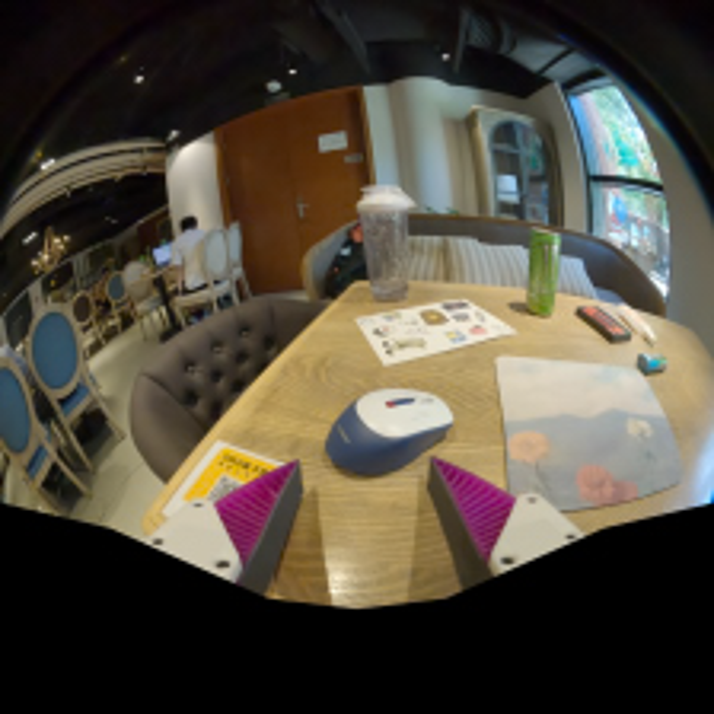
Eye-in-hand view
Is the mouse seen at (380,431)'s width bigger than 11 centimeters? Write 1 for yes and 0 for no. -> 0
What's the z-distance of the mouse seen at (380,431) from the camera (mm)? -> 205 millimeters
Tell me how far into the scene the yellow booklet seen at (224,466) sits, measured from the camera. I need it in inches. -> 8.8 inches
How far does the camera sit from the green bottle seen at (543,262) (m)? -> 0.370 meters
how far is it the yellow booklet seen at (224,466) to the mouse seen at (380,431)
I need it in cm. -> 14.8 centimeters
